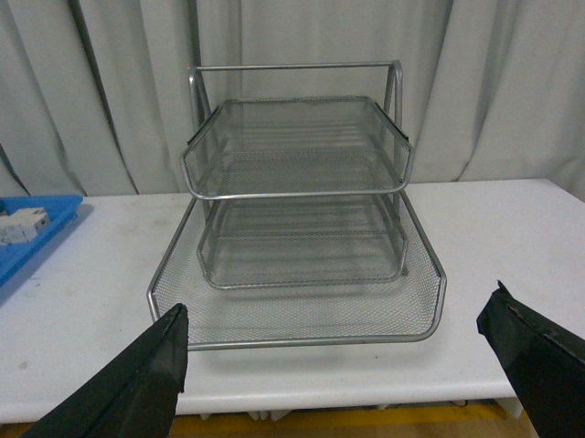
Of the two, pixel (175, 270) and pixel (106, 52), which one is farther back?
pixel (106, 52)
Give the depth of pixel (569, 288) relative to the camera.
49.0 centimetres
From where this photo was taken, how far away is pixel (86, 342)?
42.7 centimetres
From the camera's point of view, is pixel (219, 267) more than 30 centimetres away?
yes
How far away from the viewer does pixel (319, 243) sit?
58.9 centimetres
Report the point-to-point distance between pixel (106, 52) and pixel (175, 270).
43.9 centimetres
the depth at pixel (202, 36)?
58.9 centimetres
